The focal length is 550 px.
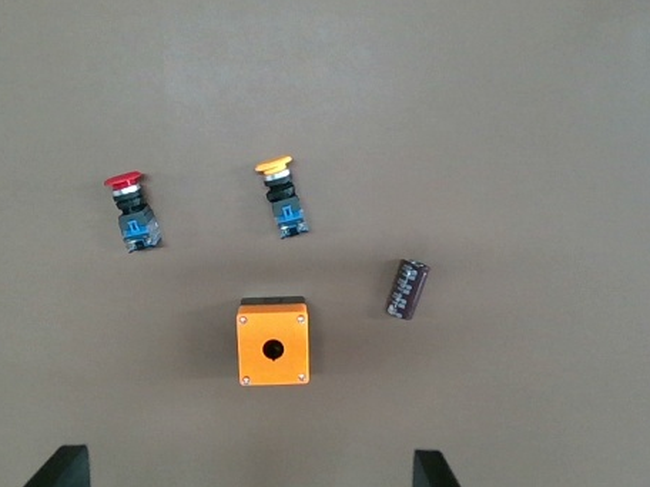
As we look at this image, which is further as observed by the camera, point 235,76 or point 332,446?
point 332,446

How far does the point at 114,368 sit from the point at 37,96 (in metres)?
0.31

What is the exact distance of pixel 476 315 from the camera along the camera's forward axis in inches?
25.04

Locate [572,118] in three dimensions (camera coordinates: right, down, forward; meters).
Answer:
(0.262, -0.132, 0.605)

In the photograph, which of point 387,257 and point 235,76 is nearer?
point 235,76

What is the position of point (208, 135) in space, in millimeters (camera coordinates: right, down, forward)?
(-122, -113, 577)

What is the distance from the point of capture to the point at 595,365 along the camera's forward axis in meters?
0.66

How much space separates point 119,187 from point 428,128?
327 millimetres

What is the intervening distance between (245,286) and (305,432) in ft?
0.63

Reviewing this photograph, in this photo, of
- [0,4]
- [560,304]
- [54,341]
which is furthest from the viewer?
[560,304]

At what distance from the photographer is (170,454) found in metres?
0.64

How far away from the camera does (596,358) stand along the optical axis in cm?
65.7

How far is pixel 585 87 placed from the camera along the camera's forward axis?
600 mm

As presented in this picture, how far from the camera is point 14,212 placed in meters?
0.57

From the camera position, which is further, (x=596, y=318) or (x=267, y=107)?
(x=596, y=318)

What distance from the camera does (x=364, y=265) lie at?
0.61 meters

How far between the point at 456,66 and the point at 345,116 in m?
0.12

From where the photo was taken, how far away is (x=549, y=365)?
0.65 m

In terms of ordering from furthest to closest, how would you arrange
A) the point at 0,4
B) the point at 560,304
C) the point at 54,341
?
the point at 560,304 → the point at 54,341 → the point at 0,4

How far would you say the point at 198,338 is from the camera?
615mm

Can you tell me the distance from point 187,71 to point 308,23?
0.13 m

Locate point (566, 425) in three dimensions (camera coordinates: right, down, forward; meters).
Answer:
(0.290, 0.219, 0.670)

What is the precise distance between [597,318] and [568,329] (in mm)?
36
